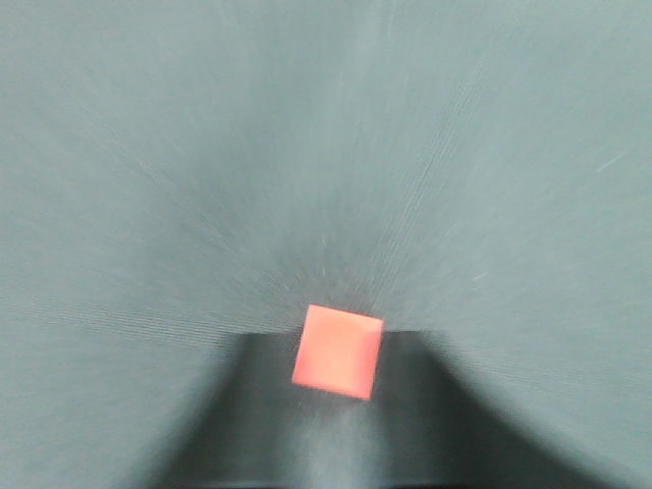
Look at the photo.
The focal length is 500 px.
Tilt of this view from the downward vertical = 19 degrees
